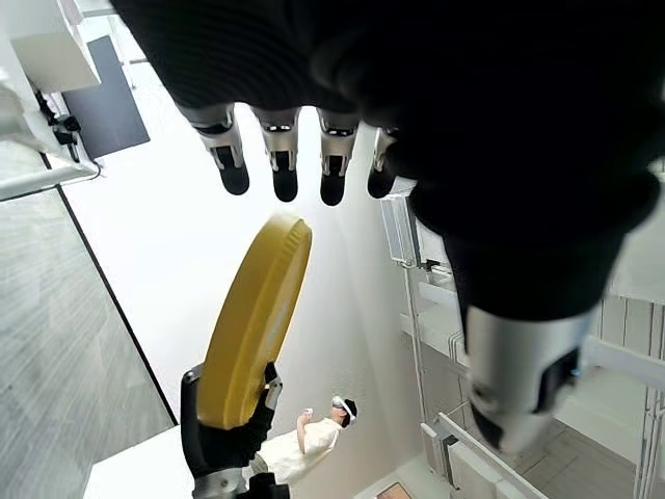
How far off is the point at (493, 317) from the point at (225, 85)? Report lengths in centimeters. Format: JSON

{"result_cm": 8.5}

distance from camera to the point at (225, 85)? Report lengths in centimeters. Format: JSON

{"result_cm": 8.2}

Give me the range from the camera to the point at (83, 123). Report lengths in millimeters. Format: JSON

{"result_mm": 1070}

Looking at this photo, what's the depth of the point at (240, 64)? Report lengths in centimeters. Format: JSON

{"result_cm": 7.4}

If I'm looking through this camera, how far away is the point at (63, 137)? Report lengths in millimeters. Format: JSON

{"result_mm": 862}

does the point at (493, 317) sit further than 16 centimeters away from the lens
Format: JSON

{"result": false}

